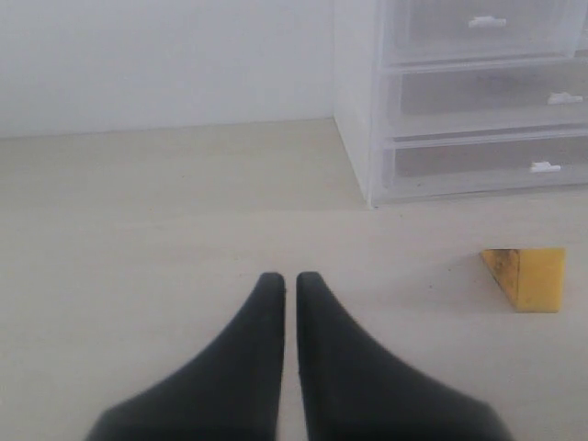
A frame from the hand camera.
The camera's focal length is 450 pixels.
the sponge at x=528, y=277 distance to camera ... 33.7cm
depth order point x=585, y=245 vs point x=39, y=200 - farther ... Point x=39, y=200
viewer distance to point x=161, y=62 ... 61.8cm
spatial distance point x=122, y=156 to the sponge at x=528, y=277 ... 49.5cm
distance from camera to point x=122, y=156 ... 60.5cm
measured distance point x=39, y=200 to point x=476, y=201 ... 48.3cm
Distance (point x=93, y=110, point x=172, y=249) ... 32.6cm
